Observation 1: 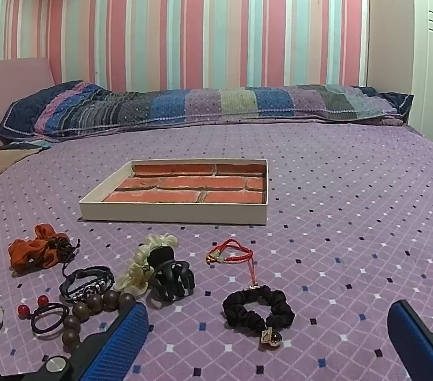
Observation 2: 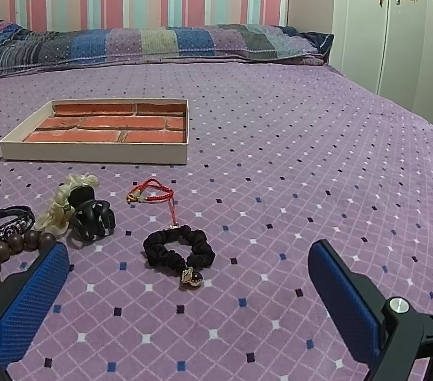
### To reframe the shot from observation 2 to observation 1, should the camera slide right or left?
left

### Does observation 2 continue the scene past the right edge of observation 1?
yes

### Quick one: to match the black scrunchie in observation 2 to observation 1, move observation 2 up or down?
down

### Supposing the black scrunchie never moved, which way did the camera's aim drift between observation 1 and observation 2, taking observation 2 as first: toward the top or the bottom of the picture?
the top

